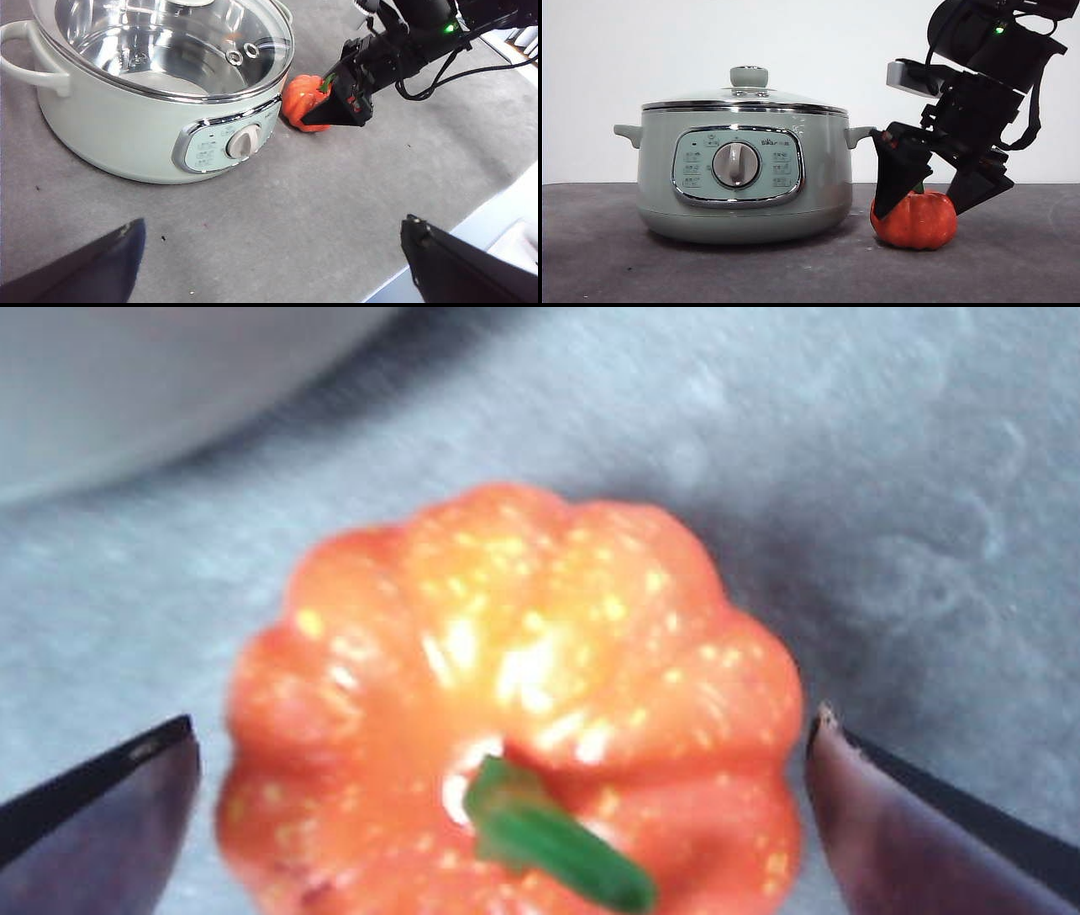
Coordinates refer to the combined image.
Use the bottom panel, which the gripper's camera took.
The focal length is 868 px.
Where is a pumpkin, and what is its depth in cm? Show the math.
Location: (511, 690)
Opposite edges: (231, 761), (784, 761)
Span in pixels = 784 - 231 = 553 px
Real span ≈ 7.0 cm
Depth = focal length * real span / span in pixels = 868 * 7.0 / 553 = 11.0 cm
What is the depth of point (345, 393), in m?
0.178
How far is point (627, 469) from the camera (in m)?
0.168
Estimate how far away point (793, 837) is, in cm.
10.9
